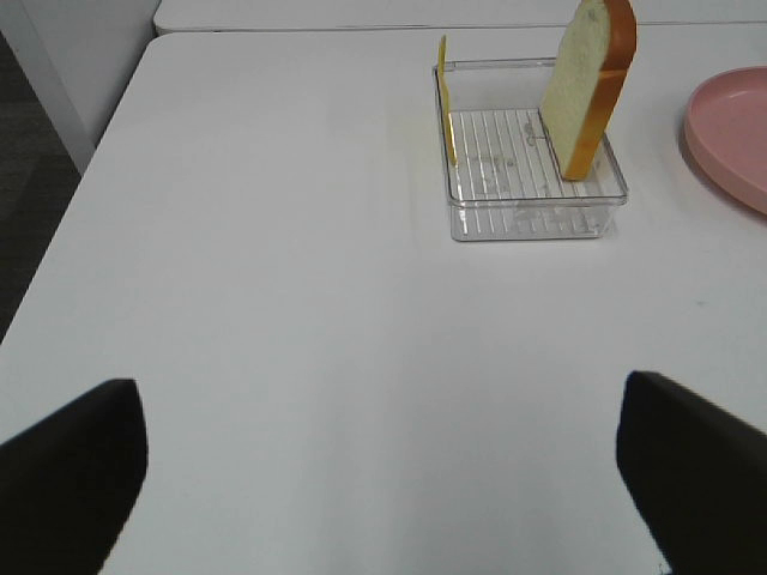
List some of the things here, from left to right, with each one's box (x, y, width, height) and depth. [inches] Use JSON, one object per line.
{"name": "bread slice", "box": [540, 0, 96, 180], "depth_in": 17.7}
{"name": "pink plate", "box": [684, 67, 83, 146], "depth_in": 22.0}

